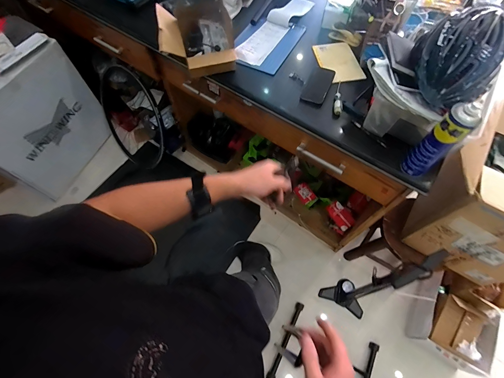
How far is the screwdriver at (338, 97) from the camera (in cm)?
85.5
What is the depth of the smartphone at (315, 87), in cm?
88.9
